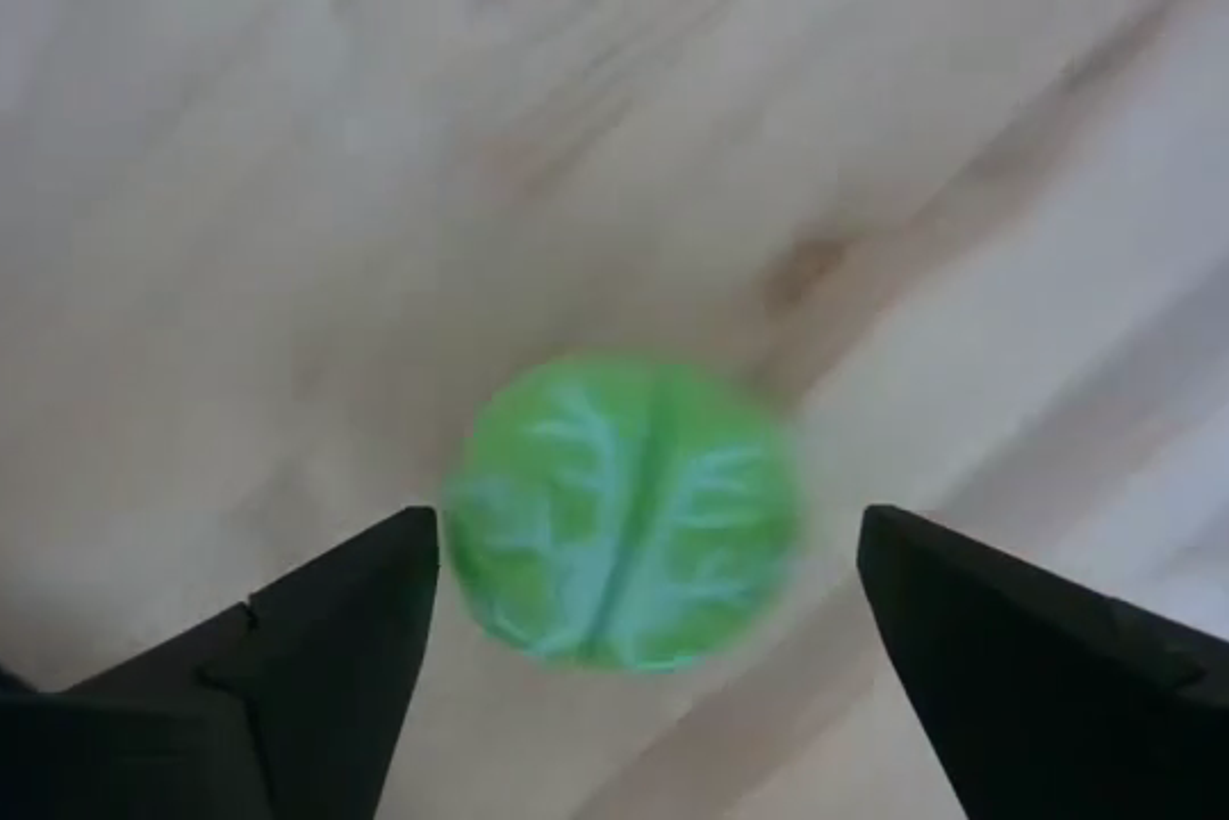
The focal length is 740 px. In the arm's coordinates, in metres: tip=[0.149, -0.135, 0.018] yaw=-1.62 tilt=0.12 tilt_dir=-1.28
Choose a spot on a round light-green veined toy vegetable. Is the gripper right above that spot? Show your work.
Round light-green veined toy vegetable: pixel (620, 488)
Spot straight below the gripper: (656, 545)
Offset right in the image ~ -0.007 m
Offset up in the image ~ 0.012 m
Image right, in the arm's axes = (cos(yaw), sin(yaw)) = (cos(-1.62), sin(-1.62)) = (-0.049, -0.999)
Image up, in the arm's axes = (-sin(yaw), cos(yaw)) = (0.999, -0.049)
Move = offset right * image right + offset up * image up = -0.007 * (-0.049, -0.999) + 0.012 * (0.999, -0.049) = (0.012, 0.006) m
Target = tip + move = (0.149, -0.135) + (0.012, 0.006) = (0.161, -0.129) m
Length of the move = sqrt(0.012**2 + 0.006**2) = 0.013 m
Lined up (within 0.02 m)? 0.013 < 0.02, so yes
